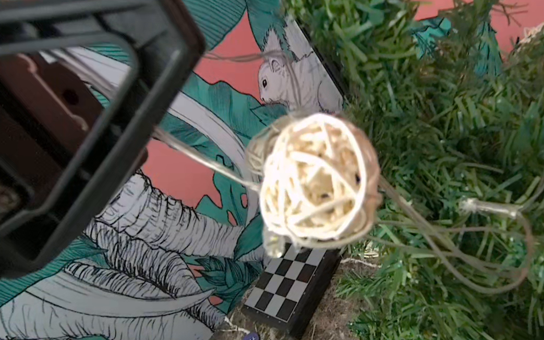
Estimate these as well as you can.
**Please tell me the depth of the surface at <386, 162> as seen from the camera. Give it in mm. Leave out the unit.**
170

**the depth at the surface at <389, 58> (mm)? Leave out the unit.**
147

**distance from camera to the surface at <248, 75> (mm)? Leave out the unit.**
740

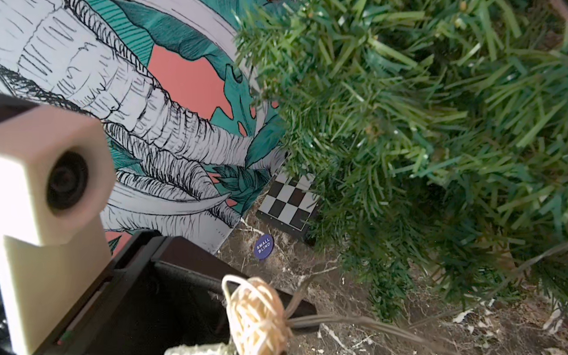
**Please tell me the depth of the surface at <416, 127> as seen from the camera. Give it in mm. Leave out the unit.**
136

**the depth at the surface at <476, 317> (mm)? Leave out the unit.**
323

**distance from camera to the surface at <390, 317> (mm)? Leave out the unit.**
251

